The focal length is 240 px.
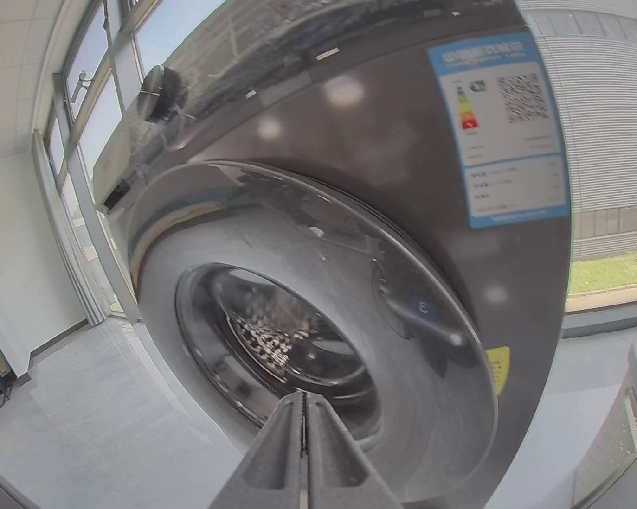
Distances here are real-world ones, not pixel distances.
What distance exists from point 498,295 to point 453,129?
0.11 m

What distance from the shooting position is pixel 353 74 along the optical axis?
12.7 centimetres

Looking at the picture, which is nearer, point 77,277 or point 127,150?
point 127,150

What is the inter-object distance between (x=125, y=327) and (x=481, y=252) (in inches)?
114.50

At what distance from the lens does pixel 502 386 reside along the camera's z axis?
0.517 feet

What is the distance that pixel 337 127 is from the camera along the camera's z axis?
0.14m

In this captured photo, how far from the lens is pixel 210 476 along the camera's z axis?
49.1cm

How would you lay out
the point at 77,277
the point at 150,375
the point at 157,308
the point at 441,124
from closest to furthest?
1. the point at 441,124
2. the point at 157,308
3. the point at 150,375
4. the point at 77,277

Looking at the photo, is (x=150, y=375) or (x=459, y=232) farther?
(x=150, y=375)

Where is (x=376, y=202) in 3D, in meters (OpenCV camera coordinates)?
(0.038, -0.034, 0.155)

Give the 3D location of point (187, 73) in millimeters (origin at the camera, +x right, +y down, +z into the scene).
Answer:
(-112, -163, 165)

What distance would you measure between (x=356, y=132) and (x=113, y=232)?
42.9cm

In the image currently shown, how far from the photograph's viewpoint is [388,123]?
133 millimetres

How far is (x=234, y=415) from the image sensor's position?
13.81 inches

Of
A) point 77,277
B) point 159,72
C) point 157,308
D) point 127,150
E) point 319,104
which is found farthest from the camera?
point 77,277

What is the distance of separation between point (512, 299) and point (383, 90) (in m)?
0.16

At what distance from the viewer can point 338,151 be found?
151mm

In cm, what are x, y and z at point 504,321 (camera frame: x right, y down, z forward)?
(13.3, 4.6, 14.5)

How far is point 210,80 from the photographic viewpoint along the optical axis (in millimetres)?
156

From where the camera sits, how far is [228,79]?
0.15 meters

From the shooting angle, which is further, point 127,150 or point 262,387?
point 262,387

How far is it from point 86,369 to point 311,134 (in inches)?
92.73

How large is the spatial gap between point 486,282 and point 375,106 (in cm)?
13.1
